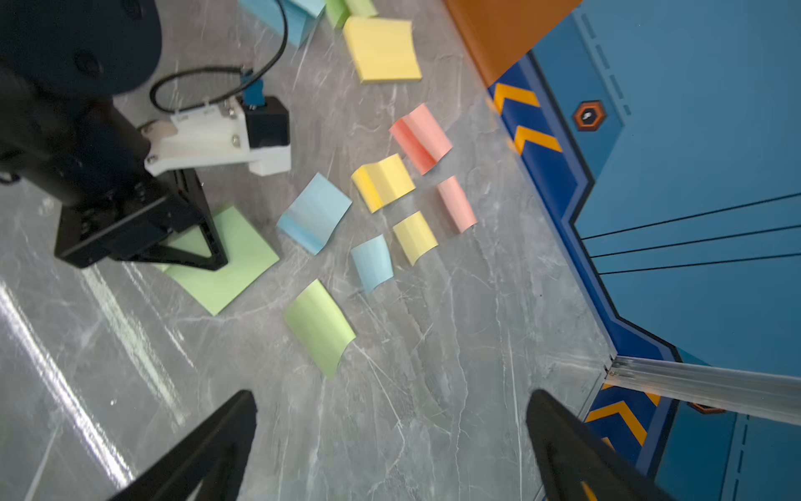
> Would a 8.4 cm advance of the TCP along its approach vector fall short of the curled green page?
yes
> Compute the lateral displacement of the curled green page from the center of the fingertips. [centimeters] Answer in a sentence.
The lateral shift required before the jaws line up with the curled green page is 8.0 cm to the left.
